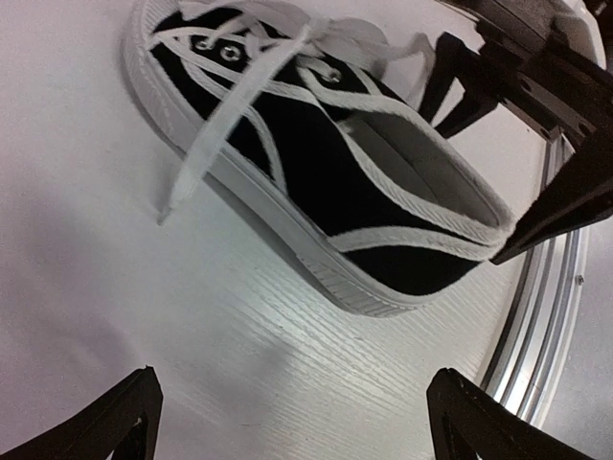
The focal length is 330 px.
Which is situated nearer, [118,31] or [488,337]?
[118,31]

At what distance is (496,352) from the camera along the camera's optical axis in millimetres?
203

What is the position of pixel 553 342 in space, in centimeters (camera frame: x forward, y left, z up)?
(21.4, -22.5, -10.4)

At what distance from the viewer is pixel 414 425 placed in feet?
0.560

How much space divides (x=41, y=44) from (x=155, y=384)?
0.734 feet

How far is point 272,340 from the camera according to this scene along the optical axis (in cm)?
15.8

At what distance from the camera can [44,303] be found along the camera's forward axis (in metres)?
0.126

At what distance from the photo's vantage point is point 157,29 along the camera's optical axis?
0.134 meters

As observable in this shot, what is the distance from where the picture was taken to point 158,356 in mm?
139

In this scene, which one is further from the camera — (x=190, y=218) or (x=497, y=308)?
(x=497, y=308)

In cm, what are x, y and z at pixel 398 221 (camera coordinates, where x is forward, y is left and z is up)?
(11.5, -3.6, 0.1)

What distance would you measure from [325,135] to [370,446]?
172mm

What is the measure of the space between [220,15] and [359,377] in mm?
210

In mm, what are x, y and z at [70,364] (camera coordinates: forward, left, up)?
(123, 112, -69)

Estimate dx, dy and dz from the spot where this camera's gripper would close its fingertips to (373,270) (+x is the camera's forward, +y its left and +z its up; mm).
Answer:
(39, -31, 33)

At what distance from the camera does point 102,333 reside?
5.23 inches

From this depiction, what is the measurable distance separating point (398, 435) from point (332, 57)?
0.210m

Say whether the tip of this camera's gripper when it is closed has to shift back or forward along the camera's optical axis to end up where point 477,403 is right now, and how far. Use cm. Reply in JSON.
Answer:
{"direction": "back", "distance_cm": 2.6}

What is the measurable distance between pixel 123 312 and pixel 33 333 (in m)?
0.053

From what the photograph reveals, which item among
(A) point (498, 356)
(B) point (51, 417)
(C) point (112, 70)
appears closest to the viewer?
(B) point (51, 417)

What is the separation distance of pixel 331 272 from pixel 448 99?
19.9 centimetres

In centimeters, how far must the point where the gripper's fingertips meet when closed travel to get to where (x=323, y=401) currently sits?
7.9

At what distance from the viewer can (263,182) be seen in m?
0.134

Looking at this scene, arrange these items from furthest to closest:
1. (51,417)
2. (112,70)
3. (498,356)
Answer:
(498,356) → (112,70) → (51,417)

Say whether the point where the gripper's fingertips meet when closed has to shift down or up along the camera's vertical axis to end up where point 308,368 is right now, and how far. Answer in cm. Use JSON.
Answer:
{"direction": "down", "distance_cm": 2.4}

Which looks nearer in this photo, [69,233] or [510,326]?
[69,233]

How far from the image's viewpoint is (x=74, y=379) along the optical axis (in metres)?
0.122
